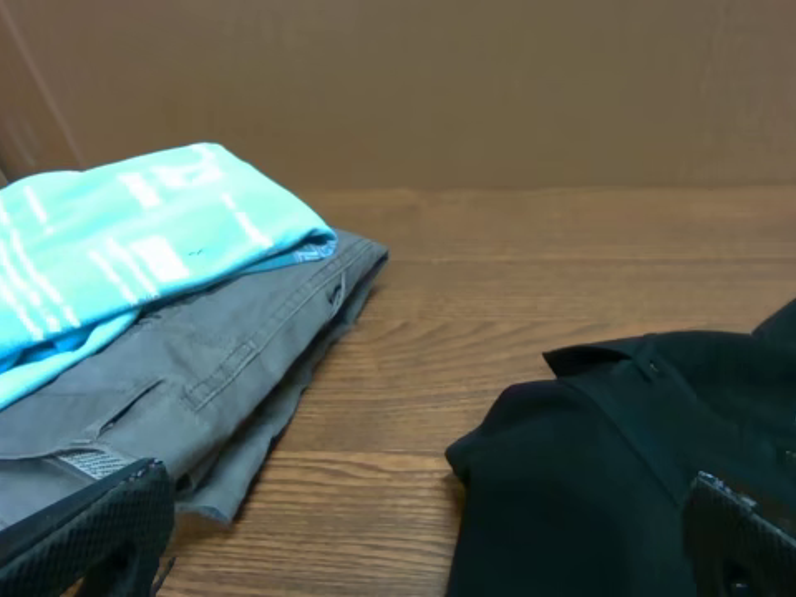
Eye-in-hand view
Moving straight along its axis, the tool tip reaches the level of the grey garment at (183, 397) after thirteen centimetres.
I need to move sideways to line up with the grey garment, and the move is eleven centimetres left.
